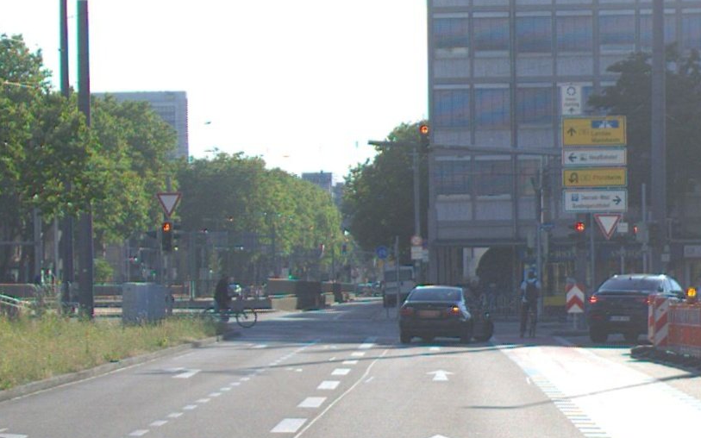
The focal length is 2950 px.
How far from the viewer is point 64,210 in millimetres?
65124

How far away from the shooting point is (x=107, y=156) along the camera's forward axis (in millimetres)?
65122

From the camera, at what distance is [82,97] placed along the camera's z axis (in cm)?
6528

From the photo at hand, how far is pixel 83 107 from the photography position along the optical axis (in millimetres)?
65318

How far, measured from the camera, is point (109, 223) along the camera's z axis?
73596 mm
